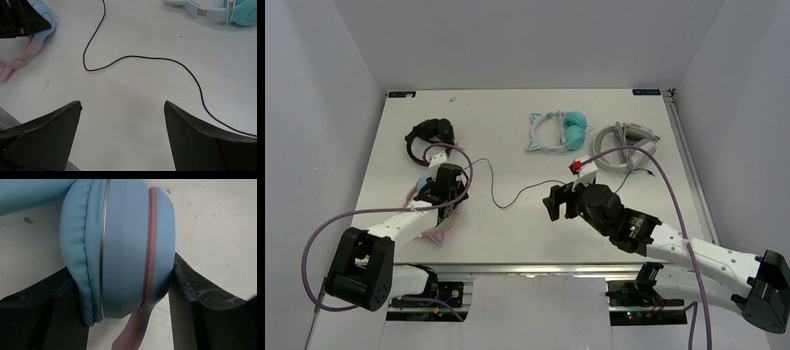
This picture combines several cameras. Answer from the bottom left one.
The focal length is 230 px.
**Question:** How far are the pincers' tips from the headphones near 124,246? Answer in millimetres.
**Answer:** 50

